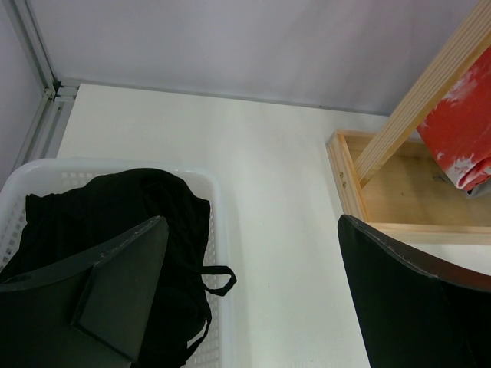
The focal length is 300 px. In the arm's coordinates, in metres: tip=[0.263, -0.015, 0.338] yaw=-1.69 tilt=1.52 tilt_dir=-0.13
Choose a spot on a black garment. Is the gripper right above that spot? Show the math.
Black garment: at (75, 220)
Where the gripper would land: (207, 328)
Gap right in the picture ~ -0.156 m
Gap up in the picture ~ 0.085 m
Picture right, in the arm's axes = (cos(yaw), sin(yaw)) = (cos(-1.69), sin(-1.69)) = (-0.119, -0.993)
Picture up, in the arm's axes = (-sin(yaw), cos(yaw)) = (0.993, -0.119)
Move = gap right * picture right + gap up * picture up = -0.156 * (-0.119, -0.993) + 0.085 * (0.993, -0.119) = (0.103, 0.145) m
New position = tip + move = (0.263, -0.015) + (0.103, 0.145) = (0.366, 0.130) m
Distance to move = sqrt(0.103**2 + 0.145**2) = 0.178 m
Lined up (within 0.02 m)? 0.178 >= 0.02, so no
